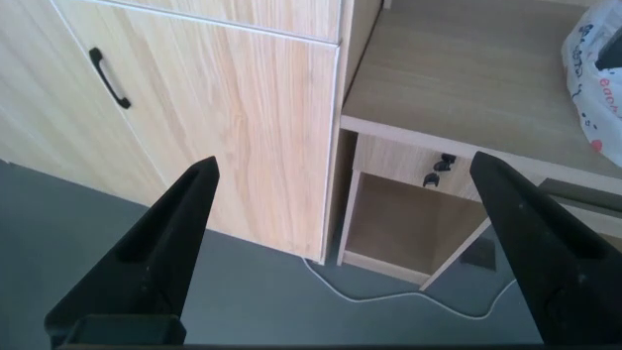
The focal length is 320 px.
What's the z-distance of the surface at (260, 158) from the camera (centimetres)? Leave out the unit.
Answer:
66.2
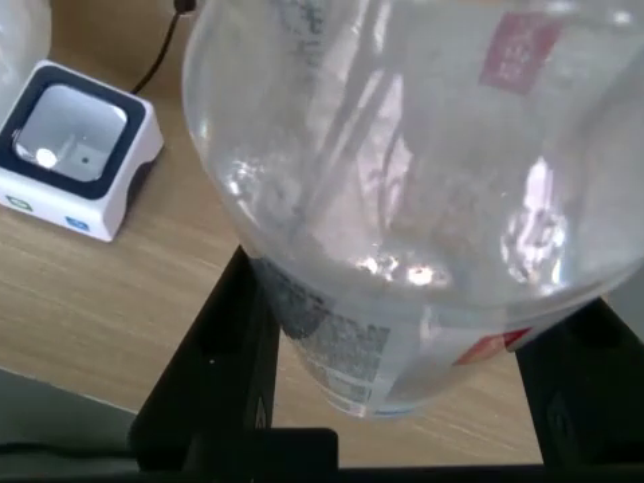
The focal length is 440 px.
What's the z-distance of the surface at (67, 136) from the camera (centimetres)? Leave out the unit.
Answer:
35.2
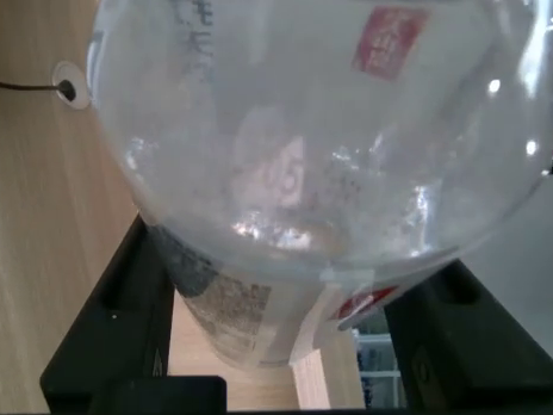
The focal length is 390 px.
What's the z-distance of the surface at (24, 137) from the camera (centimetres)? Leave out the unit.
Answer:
37.7
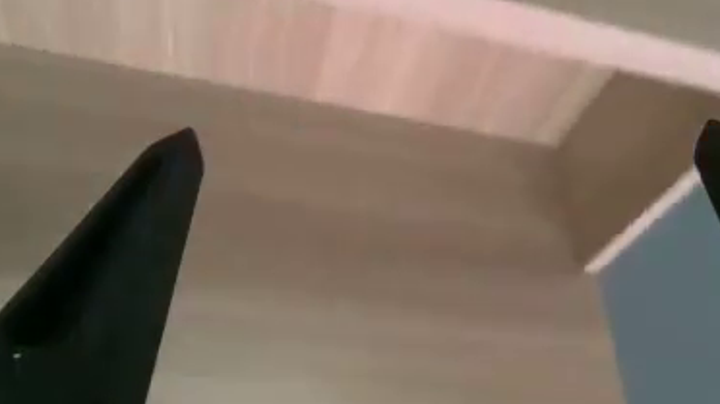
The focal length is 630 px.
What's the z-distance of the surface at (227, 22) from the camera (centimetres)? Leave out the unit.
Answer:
51.8
